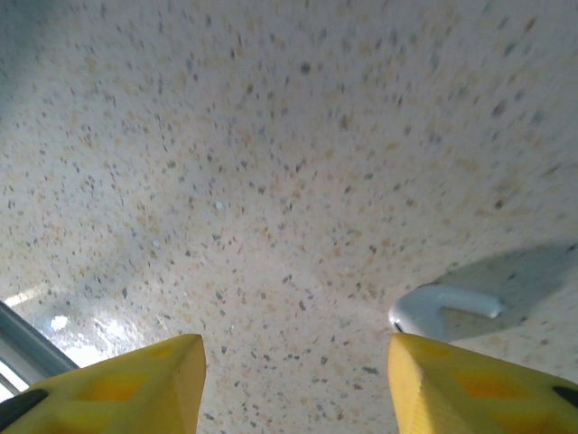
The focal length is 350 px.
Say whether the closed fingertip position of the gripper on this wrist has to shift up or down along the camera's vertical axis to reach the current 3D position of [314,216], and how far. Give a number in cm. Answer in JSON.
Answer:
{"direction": "up", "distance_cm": 3.6}

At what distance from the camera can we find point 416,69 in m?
0.108

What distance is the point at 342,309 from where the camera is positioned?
130mm

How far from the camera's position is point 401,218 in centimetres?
11.6

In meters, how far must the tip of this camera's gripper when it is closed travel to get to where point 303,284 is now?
0.043

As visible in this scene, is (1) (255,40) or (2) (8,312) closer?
(1) (255,40)

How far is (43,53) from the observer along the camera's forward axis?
0.178 m

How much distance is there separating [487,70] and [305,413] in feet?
0.453

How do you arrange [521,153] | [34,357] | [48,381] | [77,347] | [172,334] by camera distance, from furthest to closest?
[34,357], [77,347], [172,334], [521,153], [48,381]

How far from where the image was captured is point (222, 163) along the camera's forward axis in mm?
142

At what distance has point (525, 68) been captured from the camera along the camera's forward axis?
0.097 metres

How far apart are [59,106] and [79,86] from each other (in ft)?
0.061

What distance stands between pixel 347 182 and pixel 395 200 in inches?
0.68

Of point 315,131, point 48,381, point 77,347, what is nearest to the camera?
point 48,381

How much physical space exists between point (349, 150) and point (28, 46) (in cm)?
18.1

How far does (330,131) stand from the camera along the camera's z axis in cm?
12.2

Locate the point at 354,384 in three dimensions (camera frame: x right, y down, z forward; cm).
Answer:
(2.4, 6.1, 13.2)

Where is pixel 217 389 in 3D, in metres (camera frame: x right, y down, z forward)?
(-0.033, 0.077, 0.161)

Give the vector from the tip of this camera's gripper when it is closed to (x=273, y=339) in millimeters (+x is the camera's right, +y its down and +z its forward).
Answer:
(-8, 14, 51)

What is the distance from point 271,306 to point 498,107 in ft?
0.341

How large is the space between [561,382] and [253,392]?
119 mm

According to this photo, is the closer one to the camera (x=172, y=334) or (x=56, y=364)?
(x=172, y=334)

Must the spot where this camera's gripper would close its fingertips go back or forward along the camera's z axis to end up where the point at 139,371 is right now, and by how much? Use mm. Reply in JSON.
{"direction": "back", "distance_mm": 23}

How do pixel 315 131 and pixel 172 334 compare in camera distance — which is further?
pixel 172 334

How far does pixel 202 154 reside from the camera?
146 mm

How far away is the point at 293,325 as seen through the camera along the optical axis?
13.9 cm

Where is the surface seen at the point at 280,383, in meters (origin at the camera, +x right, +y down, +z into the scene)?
(-0.004, 0.067, 0.146)
